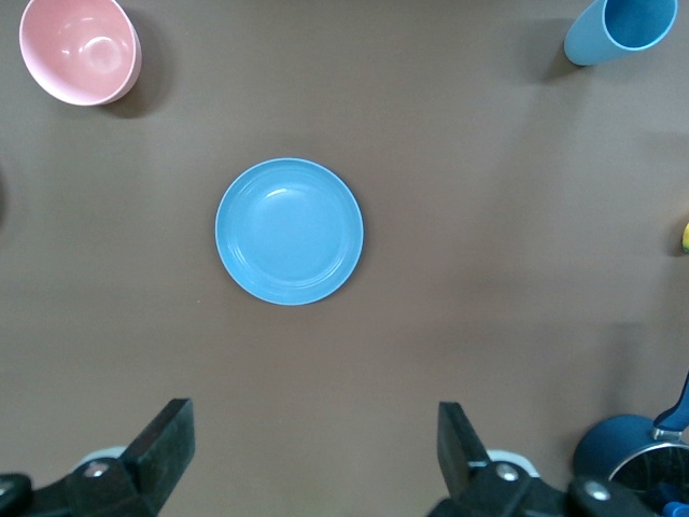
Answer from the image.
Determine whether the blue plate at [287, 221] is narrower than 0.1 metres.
no
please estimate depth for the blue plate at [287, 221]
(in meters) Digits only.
0.573
